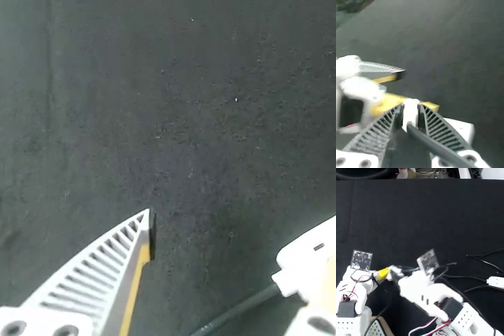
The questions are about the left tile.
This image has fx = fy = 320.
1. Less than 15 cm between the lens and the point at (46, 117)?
no
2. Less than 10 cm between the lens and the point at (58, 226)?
no
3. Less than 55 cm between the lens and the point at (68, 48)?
yes
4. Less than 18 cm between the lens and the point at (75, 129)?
no
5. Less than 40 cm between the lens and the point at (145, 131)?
yes
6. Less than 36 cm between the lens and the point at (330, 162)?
yes
